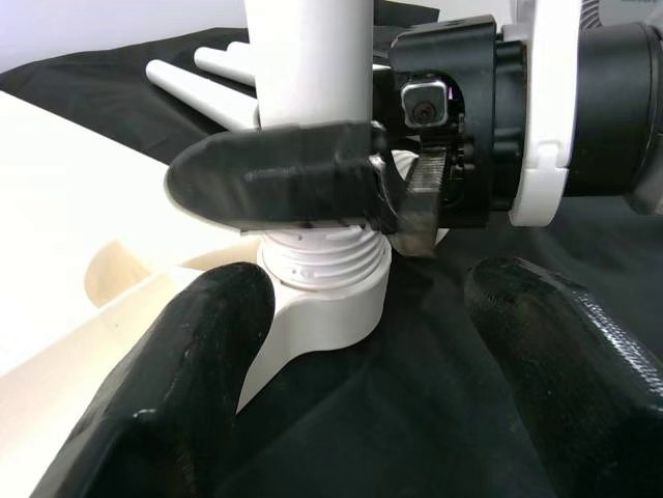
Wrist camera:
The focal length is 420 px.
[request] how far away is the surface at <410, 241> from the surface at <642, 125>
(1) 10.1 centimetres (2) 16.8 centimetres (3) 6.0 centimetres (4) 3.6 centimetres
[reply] 3
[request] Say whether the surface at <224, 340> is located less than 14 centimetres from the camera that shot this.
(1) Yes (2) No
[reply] 1
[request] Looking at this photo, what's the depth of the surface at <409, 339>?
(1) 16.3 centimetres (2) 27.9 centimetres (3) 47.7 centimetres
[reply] 1
